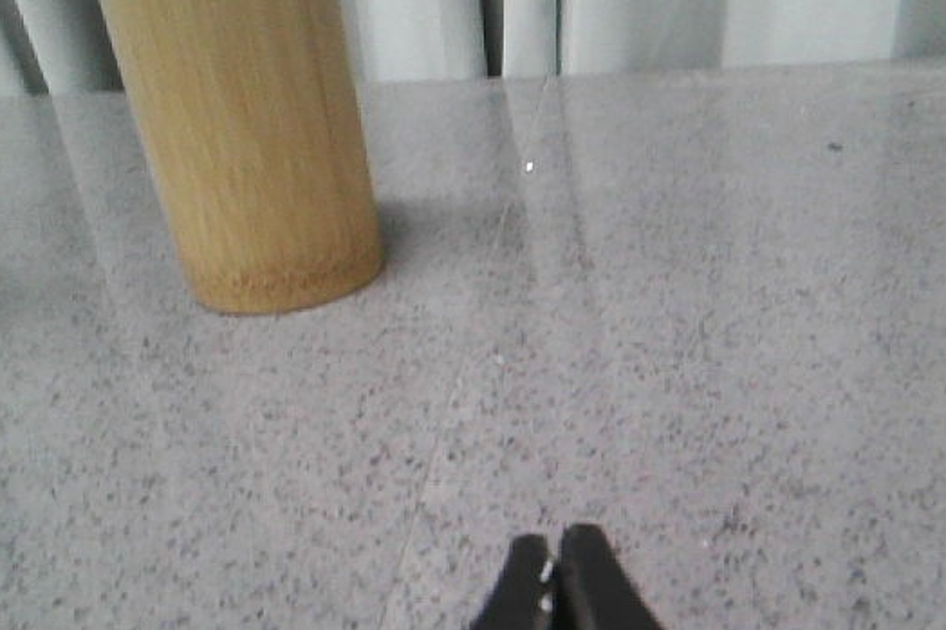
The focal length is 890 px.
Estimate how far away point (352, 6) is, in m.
0.66
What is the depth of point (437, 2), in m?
0.63
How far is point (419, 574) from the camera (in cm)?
21.4
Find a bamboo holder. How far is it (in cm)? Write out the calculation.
Pixel: (239, 116)
Edges: (141, 136), (355, 96)
Size in the image = sqrt((355 - 141)**2 + (136 - 96)**2) = 218 px
Physical size ~ 7.4 cm
Distance = focal length * physical size / size in the image = 890 * 7.4 / 218 = 30.2 cm
